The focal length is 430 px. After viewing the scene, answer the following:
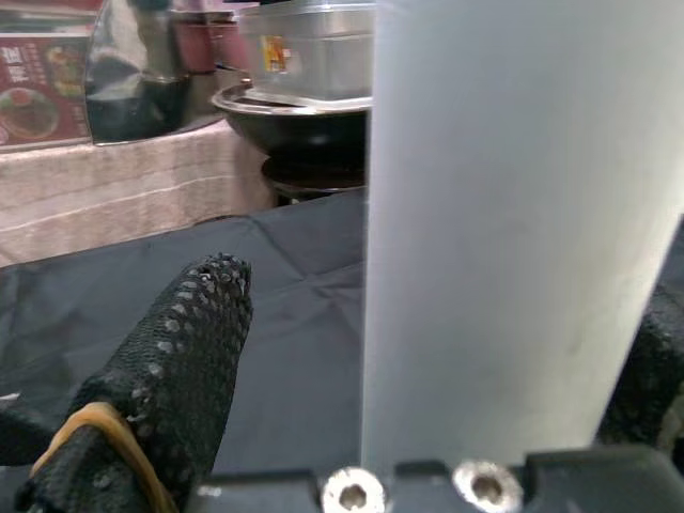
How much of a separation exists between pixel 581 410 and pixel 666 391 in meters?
0.012

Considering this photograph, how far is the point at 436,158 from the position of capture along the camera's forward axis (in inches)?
2.70

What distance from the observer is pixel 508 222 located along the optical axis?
0.069 m

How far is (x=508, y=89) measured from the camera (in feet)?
0.201

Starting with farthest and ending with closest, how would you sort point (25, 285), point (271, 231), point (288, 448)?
point (271, 231)
point (25, 285)
point (288, 448)

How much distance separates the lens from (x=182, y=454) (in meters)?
0.062

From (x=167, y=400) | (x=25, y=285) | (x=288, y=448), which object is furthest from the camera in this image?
(x=25, y=285)

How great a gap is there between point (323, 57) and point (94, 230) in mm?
603

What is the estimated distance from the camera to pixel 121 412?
0.191 ft

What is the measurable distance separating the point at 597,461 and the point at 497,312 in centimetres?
2.4

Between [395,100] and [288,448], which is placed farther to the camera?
[288,448]

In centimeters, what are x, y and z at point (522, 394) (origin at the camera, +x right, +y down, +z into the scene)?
(2.8, 2.3, 6.9)

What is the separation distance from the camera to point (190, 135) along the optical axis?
0.917 metres

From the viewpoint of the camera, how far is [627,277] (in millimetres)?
69

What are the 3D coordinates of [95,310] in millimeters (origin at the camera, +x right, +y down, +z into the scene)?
(-187, 43, 317)

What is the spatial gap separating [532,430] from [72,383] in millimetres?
273

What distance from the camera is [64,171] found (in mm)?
825

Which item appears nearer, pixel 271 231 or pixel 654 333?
pixel 654 333

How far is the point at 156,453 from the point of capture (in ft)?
0.197

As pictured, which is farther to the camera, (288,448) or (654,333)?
(288,448)

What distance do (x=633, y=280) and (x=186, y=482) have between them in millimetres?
75

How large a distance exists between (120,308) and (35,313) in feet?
0.182

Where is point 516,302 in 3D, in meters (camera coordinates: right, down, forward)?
(0.027, 0.008, 0.069)
